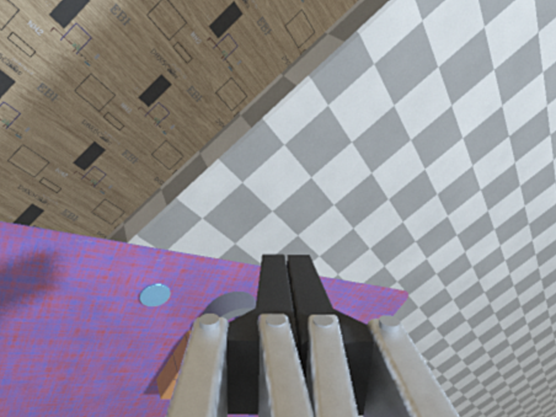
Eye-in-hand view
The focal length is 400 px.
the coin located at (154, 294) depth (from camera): 11.2 inches
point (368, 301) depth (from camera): 16.1 inches
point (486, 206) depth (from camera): 15.5 inches
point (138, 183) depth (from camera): 43.6 inches
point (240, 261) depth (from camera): 12.0 inches
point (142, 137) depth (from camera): 41.0 inches
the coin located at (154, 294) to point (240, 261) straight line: 2.7 inches
